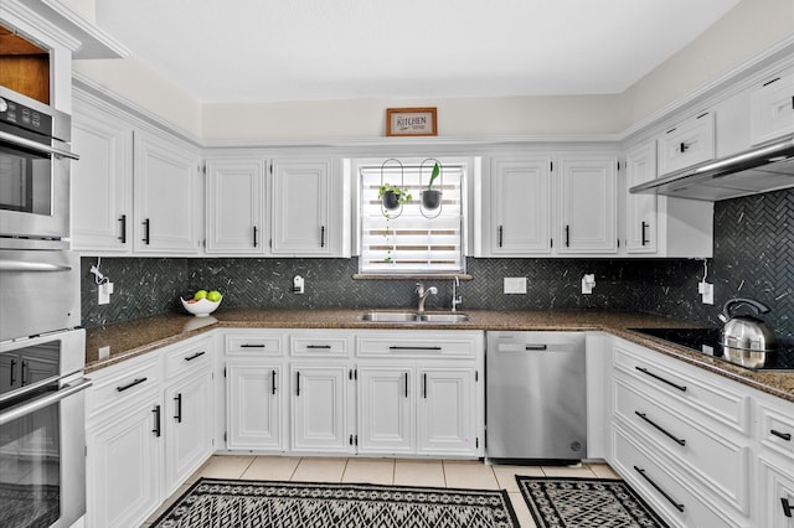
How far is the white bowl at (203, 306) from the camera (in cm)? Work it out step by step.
Endpoints: (180, 301), (221, 302)
Real size ≈ 28.7 cm
Size in pixels = √((221 − 180)² + (302 − 301)²) = 41 px
Focal length ≈ 430 px
Depth = focal length × real size ÷ size in pixels = 430 × 28.7 ÷ 41 = 301.0 cm
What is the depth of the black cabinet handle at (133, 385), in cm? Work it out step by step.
Endpoints: (116, 390), (147, 377)
Real size ≈ 15.2 cm
Size in pixels = √((147 − 116)² + (390 − 377)²) = 34 px
Depth = focal length × real size ÷ size in pixels = 430 × 15.2 ÷ 34 = 192.2 cm
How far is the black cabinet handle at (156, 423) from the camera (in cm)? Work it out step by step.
Endpoints: (156, 405), (156, 437)
Real size ≈ 16.1 cm
Size in pixels = 437 − 405 = 32 px
Depth = focal length × real size ÷ size in pixels = 430 × 16.1 ÷ 32 = 216.3 cm
